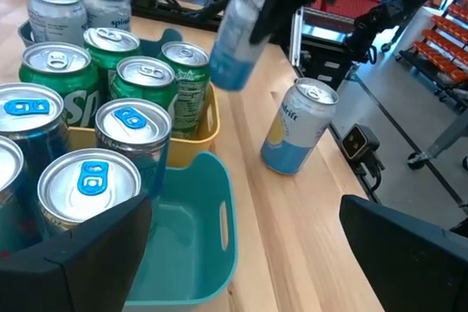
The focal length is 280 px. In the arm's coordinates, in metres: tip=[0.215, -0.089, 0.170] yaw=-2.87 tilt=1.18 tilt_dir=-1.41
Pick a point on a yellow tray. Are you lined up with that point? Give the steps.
Yellow tray: pixel (185, 148)
Spot straight below the gripper: below the picture
Gap right in the picture ≈ -0.025 m
Gap up in the picture ≈ 0.155 m
Picture right, in the arm's axes = (cos(yaw), sin(yaw)) = (cos(-2.87), sin(-2.87)) = (-0.963, -0.268)
Picture up, in the arm's axes = (-sin(yaw), cos(yaw)) = (0.268, -0.963)
Move = gap right × picture right + gap up × picture up = -0.025 × (-0.963, -0.268) + 0.155 × (0.268, -0.963) = (0.066, -0.143) m
Target = tip + move = (0.215, -0.089) + (0.066, -0.143) = (0.281, -0.232) m
Distance to move = √(0.066² + (-0.143)²) = 0.157 m
Lined up (within 0.02 m)? 0.157 ≥ 0.02, so no
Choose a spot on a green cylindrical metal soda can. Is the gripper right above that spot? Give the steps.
Green cylindrical metal soda can: pixel (112, 44)
Spot straight below the gripper: below the picture
Gap right in the picture ≈ -0.121 m
Gap up in the picture ≈ 0.233 m
Picture right, in the arm's axes = (cos(yaw), sin(yaw)) = (cos(-2.87), sin(-2.87)) = (-0.963, -0.268)
Picture up, in the arm's axes = (-sin(yaw), cos(yaw)) = (0.268, -0.963)
Move = gap right × picture right + gap up × picture up = -0.121 × (-0.963, -0.268) + 0.233 × (0.268, -0.963) = (0.179, -0.192) m
Target = tip + move = (0.215, -0.089) + (0.179, -0.192) = (0.394, -0.281) m
Distance to move = √(0.179² + (-0.192)²) = 0.262 m
Lined up (within 0.02 m)? 0.262 ≥ 0.02, so no
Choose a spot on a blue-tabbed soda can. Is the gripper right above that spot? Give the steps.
Blue-tabbed soda can: pixel (306, 112)
Spot straight below the gripper: below the picture
Gap right in the picture ≈ 0.105 m
Gap up in the picture ≈ 0.210 m
Picture right, in the arm's axes = (cos(yaw), sin(yaw)) = (cos(-2.87), sin(-2.87)) = (-0.963, -0.268)
Picture up, in the arm's axes = (-sin(yaw), cos(yaw)) = (0.268, -0.963)
Move = gap right × picture right + gap up × picture up = 0.105 × (-0.963, -0.268) + 0.210 × (0.268, -0.963) = (-0.045, -0.230) m
Target = tip + move = (0.215, -0.089) + (-0.045, -0.230) = (0.170, -0.319) m
Distance to move = √((-0.045)² + (-0.230)²) = 0.234 m
Lined up (within 0.02 m)? 0.234 ≥ 0.02, so no
